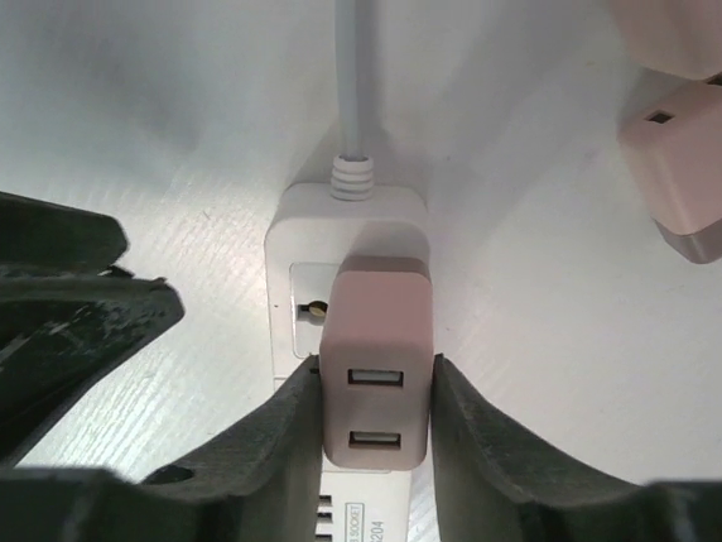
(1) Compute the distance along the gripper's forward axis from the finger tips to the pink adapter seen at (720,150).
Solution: 0.044 metres
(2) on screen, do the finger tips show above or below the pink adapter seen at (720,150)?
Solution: below
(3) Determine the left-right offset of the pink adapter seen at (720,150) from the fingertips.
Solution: right 0.093 metres
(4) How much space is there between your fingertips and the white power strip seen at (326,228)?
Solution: 0.041 metres
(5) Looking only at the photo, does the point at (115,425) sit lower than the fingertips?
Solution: yes
